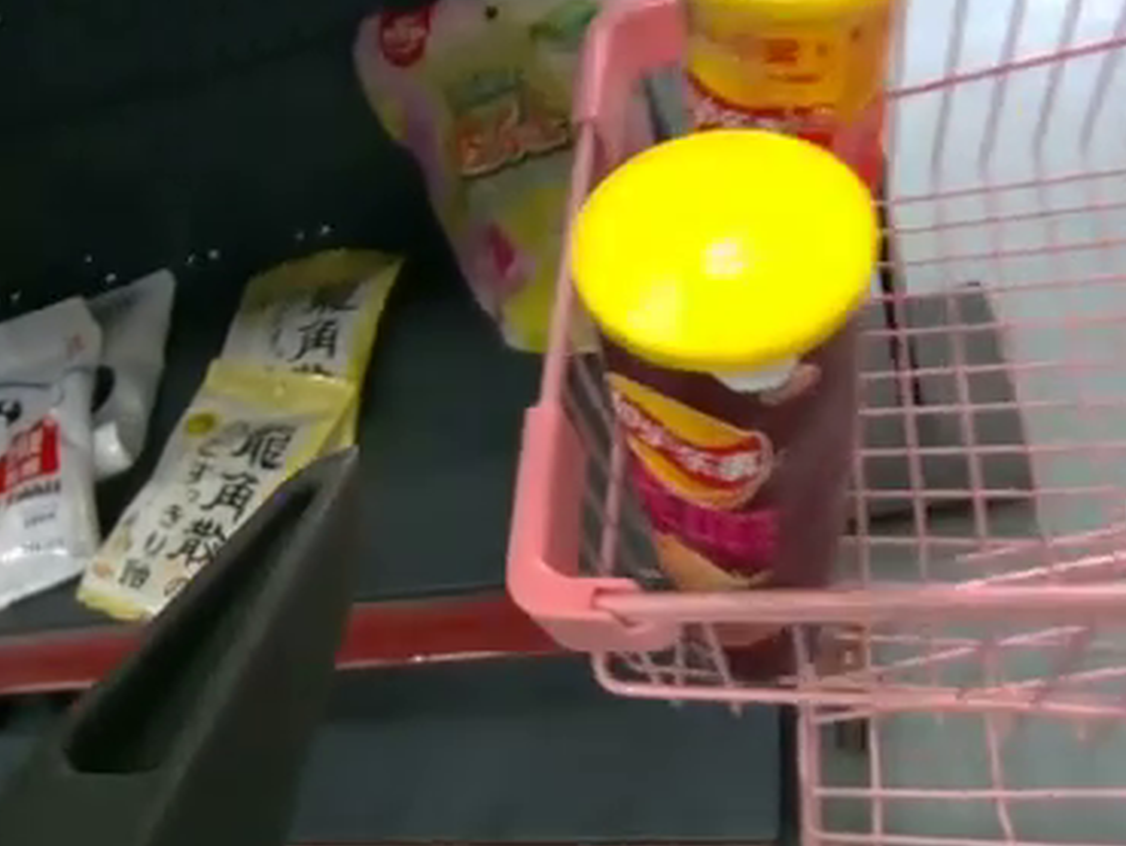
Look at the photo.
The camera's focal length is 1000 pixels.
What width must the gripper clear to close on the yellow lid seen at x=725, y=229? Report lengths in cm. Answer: It's about 6.5 cm across.
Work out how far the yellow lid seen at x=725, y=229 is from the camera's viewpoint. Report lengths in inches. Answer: 8.3 in, roughly.
